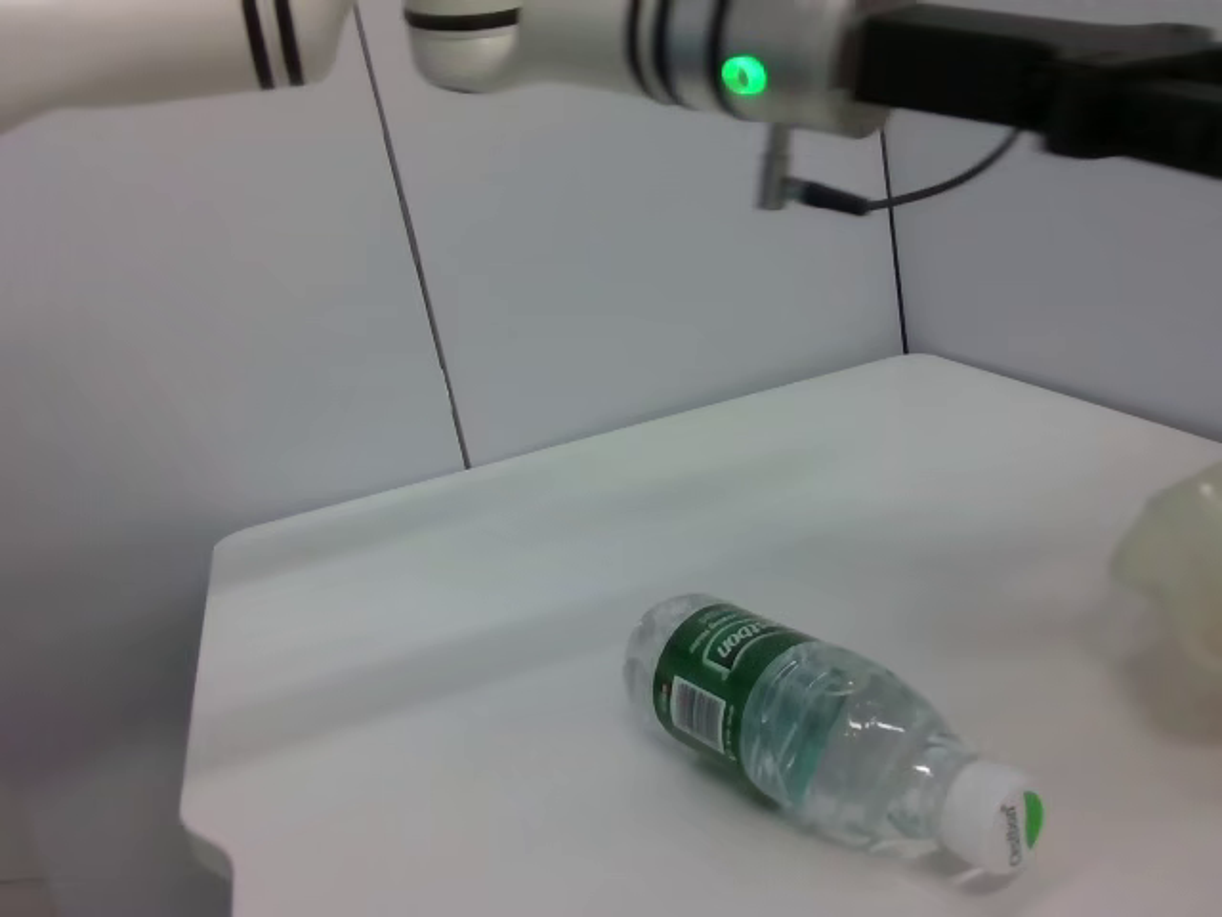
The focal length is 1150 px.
the bottle aperture needed	6 cm
